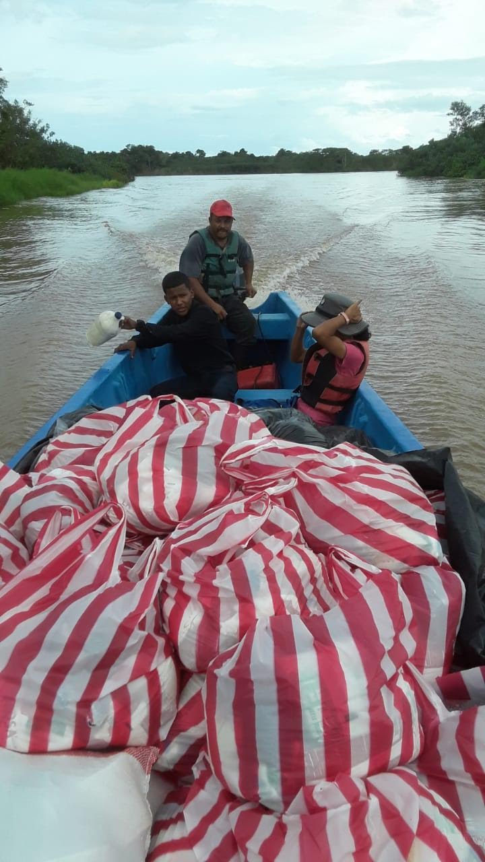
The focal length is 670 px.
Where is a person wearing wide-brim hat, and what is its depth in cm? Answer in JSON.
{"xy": [331, 357], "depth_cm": 336.9}
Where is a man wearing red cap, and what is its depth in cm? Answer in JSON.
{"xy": [220, 274], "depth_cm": 479.7}
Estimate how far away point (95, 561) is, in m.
1.946
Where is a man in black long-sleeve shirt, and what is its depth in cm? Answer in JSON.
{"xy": [187, 344], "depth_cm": 387.8}
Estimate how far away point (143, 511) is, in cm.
215.4
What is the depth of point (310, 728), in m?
1.665
